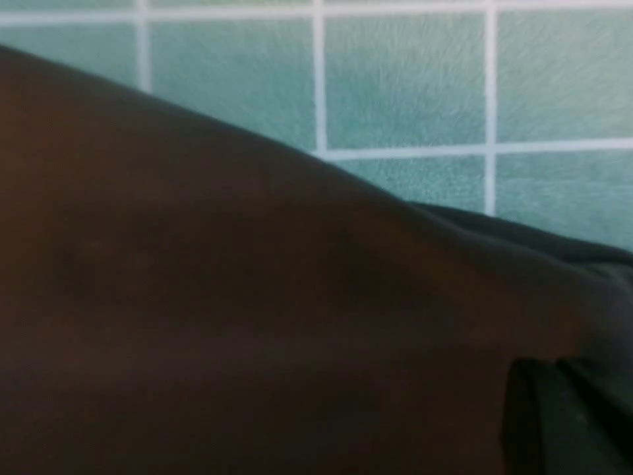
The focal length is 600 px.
(1) Estimate how far from the lens the point at 401,192 is. Measure in meters. Just the number.
Solution: 0.159
(2) The point at 456,107 and the point at 347,71: distance? Measure in meters. Just the number.
Solution: 0.030
(3) Looking at this photo, what's the depth of the point at 181,67? Measure in meters. Just the number.
Solution: 0.159
